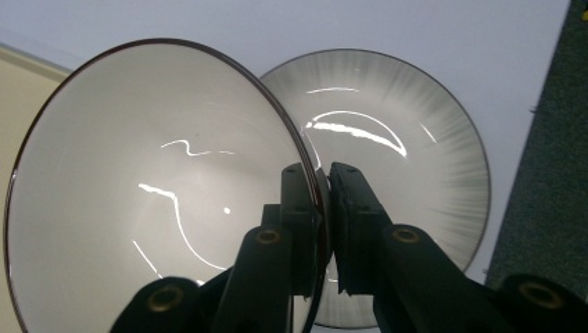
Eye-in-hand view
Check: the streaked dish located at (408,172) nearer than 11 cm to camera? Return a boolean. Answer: False
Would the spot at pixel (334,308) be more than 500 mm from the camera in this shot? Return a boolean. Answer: False
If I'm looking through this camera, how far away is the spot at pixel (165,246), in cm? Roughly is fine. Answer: Around 17 cm
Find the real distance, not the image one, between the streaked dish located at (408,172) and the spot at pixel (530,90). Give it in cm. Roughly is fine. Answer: Around 12 cm
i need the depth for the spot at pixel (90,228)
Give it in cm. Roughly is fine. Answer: Around 16 cm
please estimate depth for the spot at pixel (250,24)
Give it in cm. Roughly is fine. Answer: Around 25 cm
